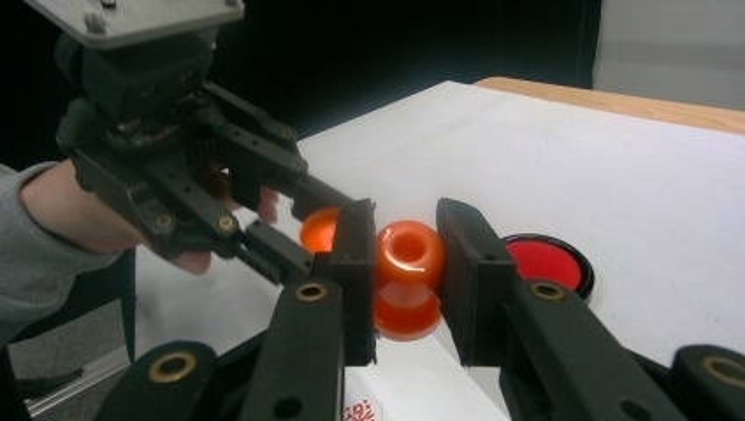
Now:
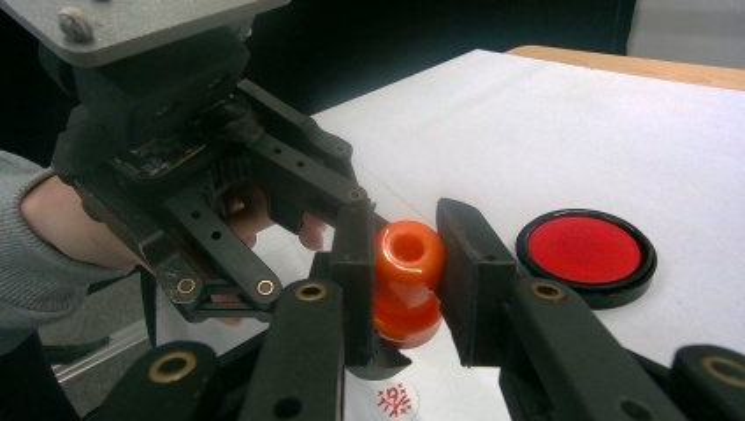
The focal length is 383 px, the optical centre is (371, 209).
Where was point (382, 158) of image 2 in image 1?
[355, 186]
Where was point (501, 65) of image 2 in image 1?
[468, 96]
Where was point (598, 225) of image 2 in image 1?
[545, 248]
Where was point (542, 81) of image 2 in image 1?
[504, 112]
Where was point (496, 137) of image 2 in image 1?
[461, 166]
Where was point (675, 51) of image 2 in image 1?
[636, 79]
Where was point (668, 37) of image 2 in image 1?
[629, 66]
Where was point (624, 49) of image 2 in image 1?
[590, 82]
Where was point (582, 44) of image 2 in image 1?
[549, 73]
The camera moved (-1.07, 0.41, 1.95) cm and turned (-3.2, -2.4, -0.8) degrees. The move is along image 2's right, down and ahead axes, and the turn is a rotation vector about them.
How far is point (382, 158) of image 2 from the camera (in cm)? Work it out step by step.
In image 1: (355, 186)
Lens distortion: small
Corrected for the turn = (355, 186) rotated by (3.2, 2.4, 0.8) degrees = (371, 164)
Disparity in x = 371 - 382 = -11 px
Pixels from centre = 371 - 371 = 0 px
Depth = (focal length × move right - pixels from centre × move ahead) / disparity = (383 × (-1.07) - 0 × 1.95) / (-11) = (-409.81 - 0) / (-11) = -409.81 / (-11) = 37.3 cm
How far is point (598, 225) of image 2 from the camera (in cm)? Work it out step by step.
In image 1: (545, 248)
Lens distortion: small
Corrected for the turn = (545, 248) rotated by (3.2, 2.4, 0.8) degrees = (564, 230)
Disparity in x = 564 - 598 = -34 px
Pixels from centre = 564 - 371 = 193 px
Depth = (focal length × move right - pixels from centre × move ahead) / disparity = (383 × (-1.07) - 193 × 1.95) / (-34) = (-409.81 - 376.35) / (-34) = -786.16 / (-34) = 23.1 cm
